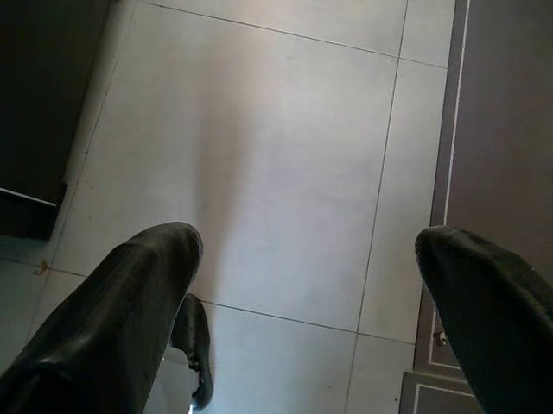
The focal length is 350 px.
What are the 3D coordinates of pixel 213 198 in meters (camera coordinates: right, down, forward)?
(-0.122, -0.009, 0.690)

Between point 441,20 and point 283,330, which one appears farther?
point 441,20

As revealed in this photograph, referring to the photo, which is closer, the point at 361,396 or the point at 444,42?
the point at 361,396

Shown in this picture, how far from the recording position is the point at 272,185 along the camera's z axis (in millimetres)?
704

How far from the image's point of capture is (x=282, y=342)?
65.3cm

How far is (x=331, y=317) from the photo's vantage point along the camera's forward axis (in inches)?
26.24

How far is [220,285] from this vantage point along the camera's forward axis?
66.4cm

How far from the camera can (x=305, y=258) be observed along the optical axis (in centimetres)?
68.3

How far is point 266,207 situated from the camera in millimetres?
695

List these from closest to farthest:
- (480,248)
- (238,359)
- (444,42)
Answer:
(480,248), (238,359), (444,42)

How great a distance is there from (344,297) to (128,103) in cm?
59.0

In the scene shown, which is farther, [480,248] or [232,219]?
[232,219]

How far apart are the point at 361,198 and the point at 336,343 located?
289 millimetres

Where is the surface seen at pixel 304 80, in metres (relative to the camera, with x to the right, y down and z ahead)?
(0.065, -0.268, 0.754)

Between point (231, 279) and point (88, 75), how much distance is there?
1.584 feet

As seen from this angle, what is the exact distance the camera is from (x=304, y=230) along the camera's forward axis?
2.271ft

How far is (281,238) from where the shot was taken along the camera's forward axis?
686 millimetres

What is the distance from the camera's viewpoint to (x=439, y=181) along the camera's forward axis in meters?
0.730

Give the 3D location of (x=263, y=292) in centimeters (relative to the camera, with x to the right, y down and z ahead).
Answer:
(-2.3, 17.2, 66.6)

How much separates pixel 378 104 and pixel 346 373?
1.822ft

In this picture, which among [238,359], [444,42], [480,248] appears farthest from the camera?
[444,42]

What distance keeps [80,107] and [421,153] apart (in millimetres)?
693

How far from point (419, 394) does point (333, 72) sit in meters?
0.680
